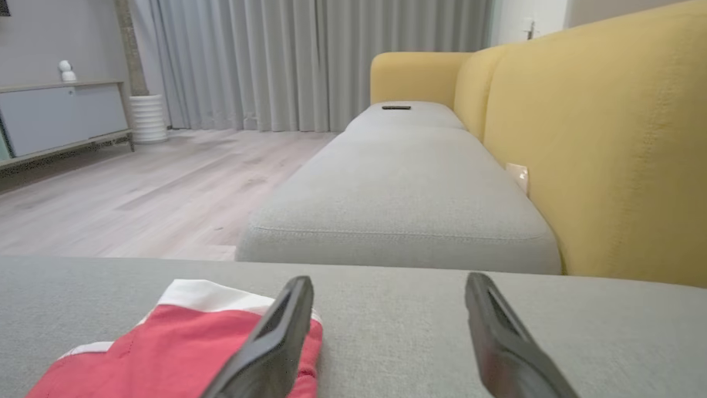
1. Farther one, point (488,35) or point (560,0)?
For point (488,35) versus point (560,0), the deeper object is point (488,35).
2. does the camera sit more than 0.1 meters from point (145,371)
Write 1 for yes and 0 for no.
1
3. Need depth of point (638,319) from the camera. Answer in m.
From the viewpoint of this photo, point (638,319) is 0.30 meters away.
